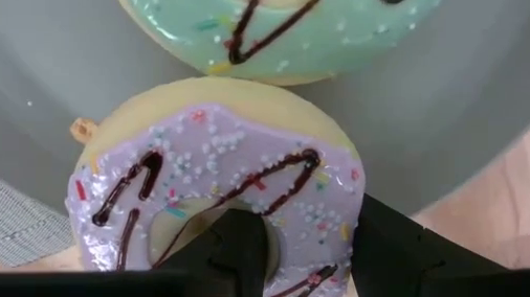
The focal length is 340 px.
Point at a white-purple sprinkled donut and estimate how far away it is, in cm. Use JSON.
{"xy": [215, 142], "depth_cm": 7.1}
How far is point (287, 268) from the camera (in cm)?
8.7
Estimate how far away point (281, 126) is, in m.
0.072
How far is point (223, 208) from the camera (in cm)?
7.9
